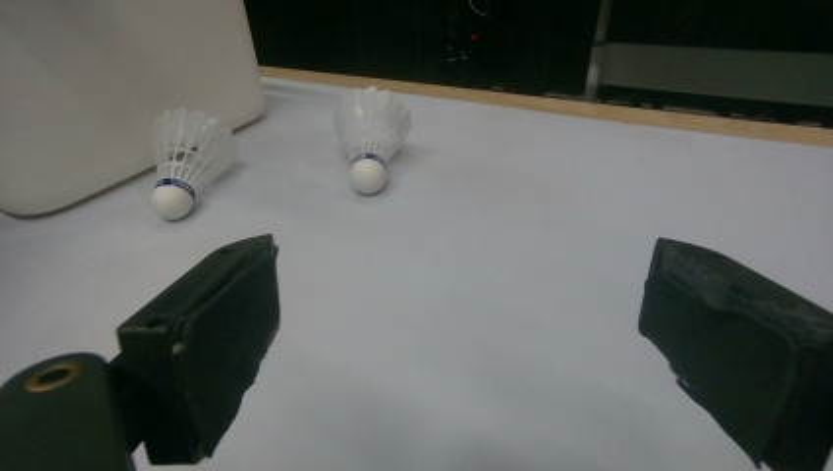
A grasp on the white shuttlecock at (372,112) requires a jaw opening of about 5.3cm.
The camera is separated from the white shuttlecock at (372,112) by 32.4cm.
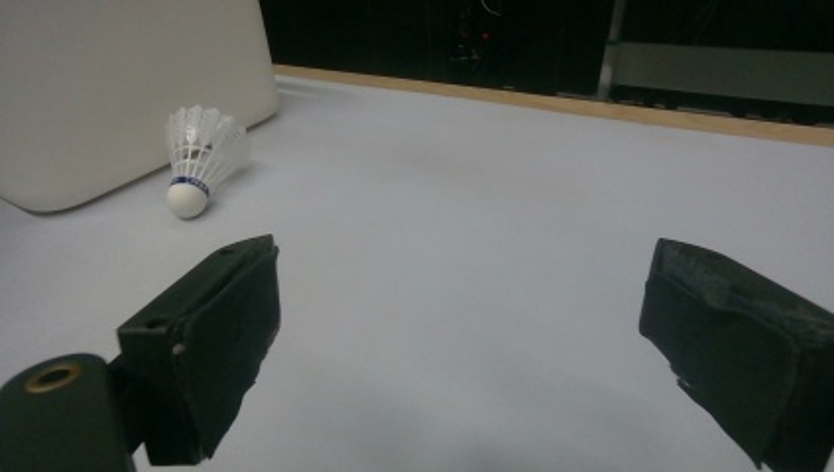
The camera is separated from the white shuttlecock at (207,136) by 31.2cm.
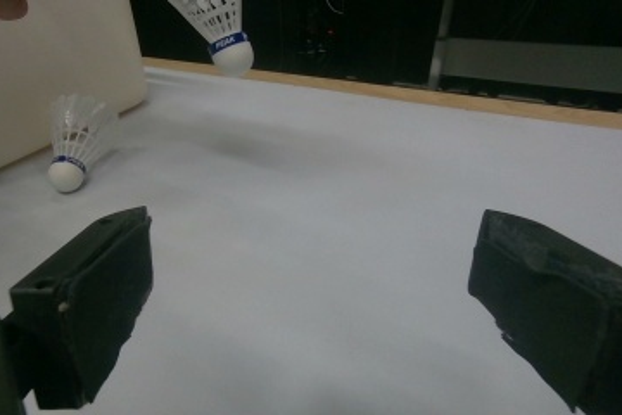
The camera is separated from the white shuttlecock at (83,116) by 31.3cm.
